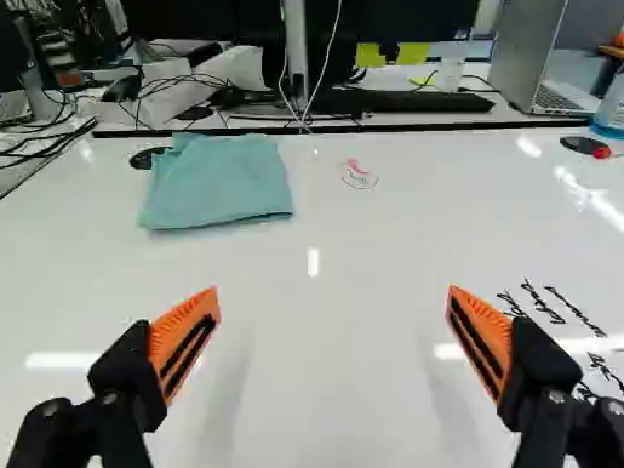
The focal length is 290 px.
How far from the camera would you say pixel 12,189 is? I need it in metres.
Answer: Approx. 0.477 m.
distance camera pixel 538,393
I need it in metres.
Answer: Approx. 0.103 m.
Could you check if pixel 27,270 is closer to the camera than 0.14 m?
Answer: No.
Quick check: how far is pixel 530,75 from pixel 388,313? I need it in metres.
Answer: Approx. 0.714 m.
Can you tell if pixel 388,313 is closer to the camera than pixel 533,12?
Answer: Yes.
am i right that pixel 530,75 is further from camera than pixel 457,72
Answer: No.
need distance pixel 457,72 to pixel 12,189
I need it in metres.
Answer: Approx. 0.979 m.
